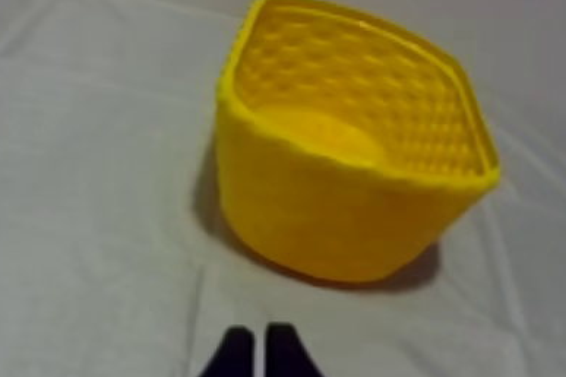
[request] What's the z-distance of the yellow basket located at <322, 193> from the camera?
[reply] approx. 30.4 cm
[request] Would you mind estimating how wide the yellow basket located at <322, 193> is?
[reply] approx. 15.7 cm
